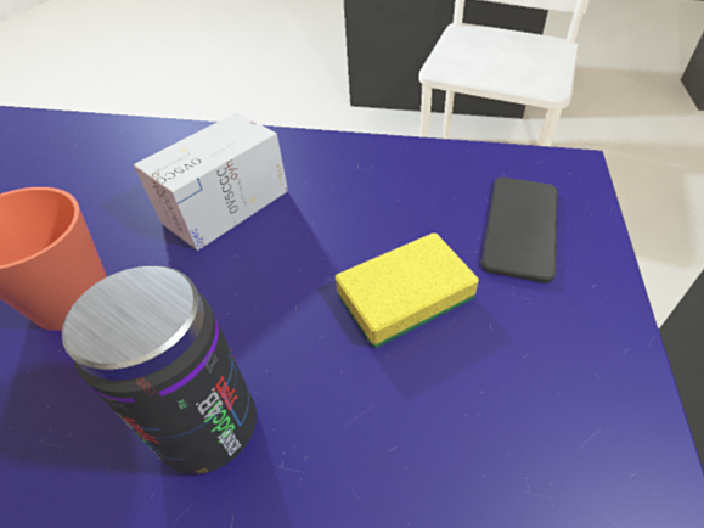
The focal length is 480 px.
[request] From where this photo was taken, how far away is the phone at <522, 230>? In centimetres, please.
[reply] Around 47.9 cm.
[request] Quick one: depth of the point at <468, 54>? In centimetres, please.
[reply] Around 146.4 cm.
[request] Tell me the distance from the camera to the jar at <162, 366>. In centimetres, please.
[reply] Around 25.2 cm.
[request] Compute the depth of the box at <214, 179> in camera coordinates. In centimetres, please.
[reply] Around 46.7 cm.
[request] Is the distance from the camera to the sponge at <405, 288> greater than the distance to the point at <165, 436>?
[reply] Yes.
